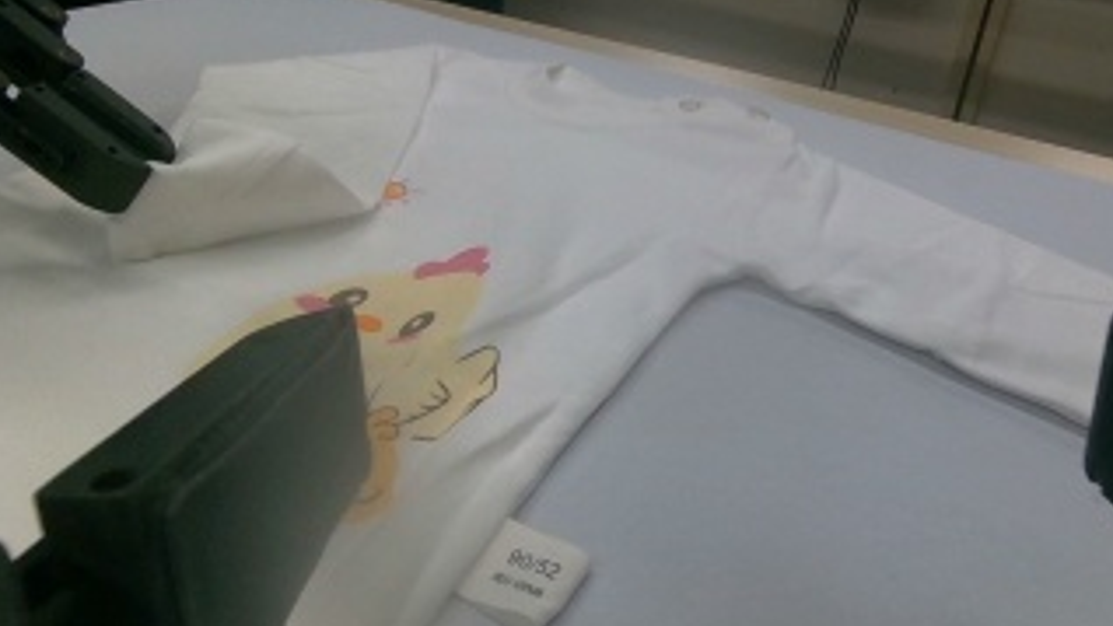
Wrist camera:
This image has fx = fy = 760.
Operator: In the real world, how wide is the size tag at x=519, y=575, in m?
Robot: 0.022 m.
